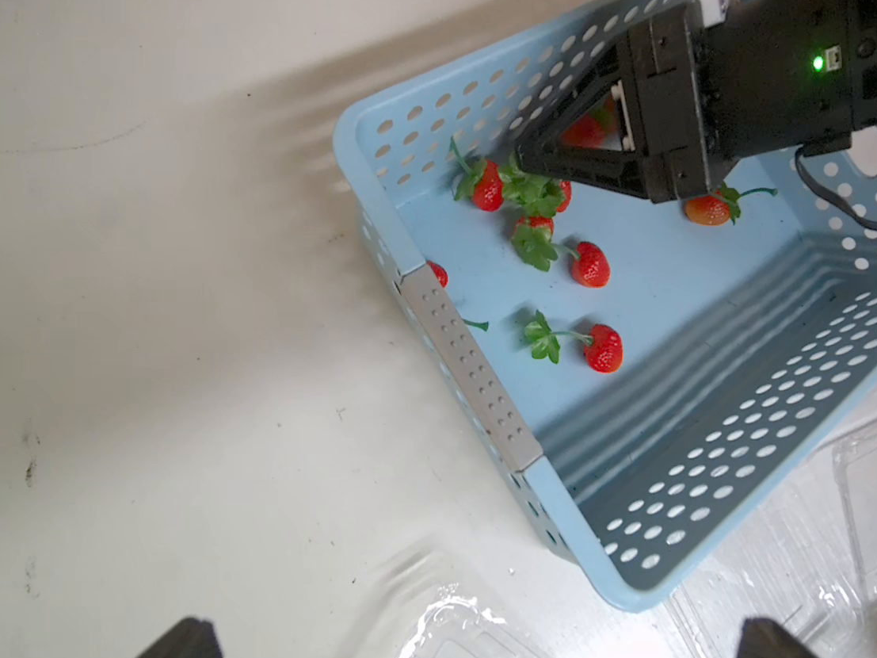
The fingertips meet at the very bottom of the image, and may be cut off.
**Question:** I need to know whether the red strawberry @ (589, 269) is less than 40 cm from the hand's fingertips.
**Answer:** yes

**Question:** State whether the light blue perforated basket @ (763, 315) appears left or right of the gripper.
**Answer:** I'm going with right.

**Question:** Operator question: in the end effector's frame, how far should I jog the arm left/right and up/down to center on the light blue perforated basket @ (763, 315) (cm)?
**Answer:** Go 18.1 cm to the right and 5.0 cm down.

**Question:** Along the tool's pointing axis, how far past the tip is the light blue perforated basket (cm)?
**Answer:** The light blue perforated basket: 24.6 cm.

